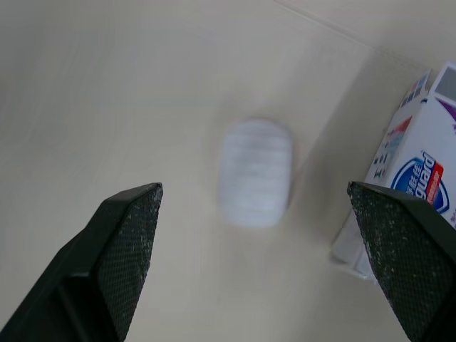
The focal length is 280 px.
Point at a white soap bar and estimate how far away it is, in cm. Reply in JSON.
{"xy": [255, 171], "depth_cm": 15.3}
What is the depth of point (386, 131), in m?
0.144
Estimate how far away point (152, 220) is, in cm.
9.3
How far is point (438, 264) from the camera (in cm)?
5.9
